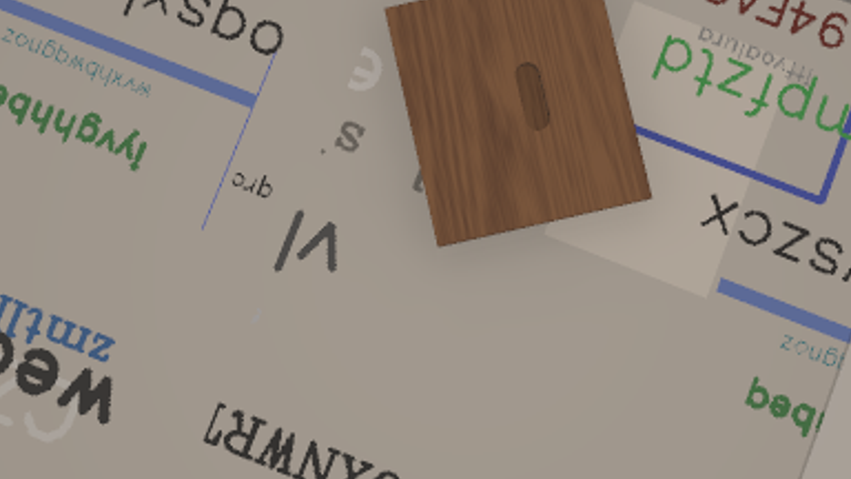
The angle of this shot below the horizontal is 87 deg.
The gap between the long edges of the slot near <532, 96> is 0.01 m.
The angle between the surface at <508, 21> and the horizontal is 0 deg.
